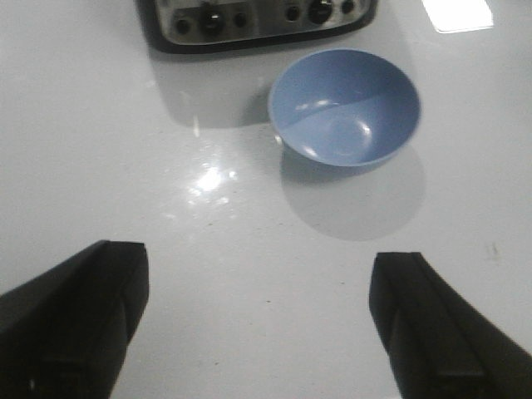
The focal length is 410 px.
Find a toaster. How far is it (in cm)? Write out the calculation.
Pixel: (185, 27)
Endpoints: (144, 26), (362, 26)
Apparent size = 362 - 144 = 218 px
True size ≈ 23.8 cm
Distance = focal length × true size / apparent size = 410 × 23.8 / 218 = 44.8 cm
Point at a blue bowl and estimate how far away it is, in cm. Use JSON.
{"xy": [344, 105], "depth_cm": 42.5}
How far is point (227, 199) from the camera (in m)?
0.38
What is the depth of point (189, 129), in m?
0.42
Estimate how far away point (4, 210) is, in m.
0.38
